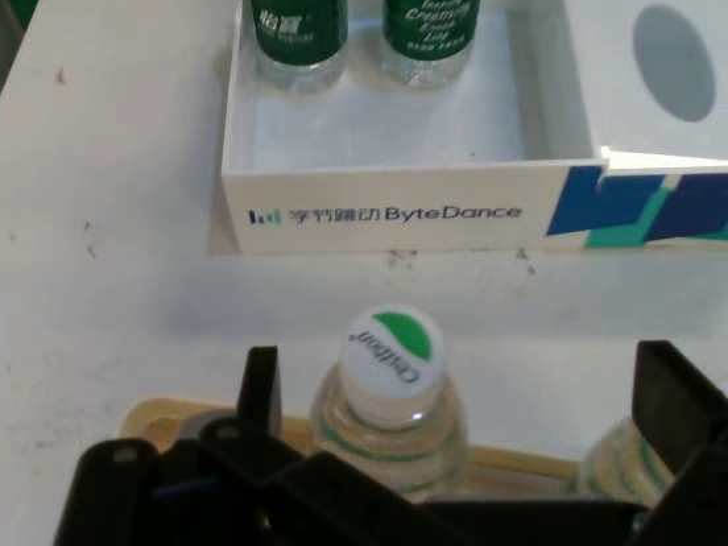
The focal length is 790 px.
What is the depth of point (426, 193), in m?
0.425
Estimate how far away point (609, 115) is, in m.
0.423
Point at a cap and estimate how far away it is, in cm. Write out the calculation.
Location: (392, 362)
Edge pixels: (392, 305), (392, 426)
Size in pixels = 426 - 305 = 121 px
Actual size ≈ 3.6 cm
Depth = focal length * actual size / size in pixels = 790 * 3.6 / 121 = 23.5 cm
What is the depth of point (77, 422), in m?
0.436
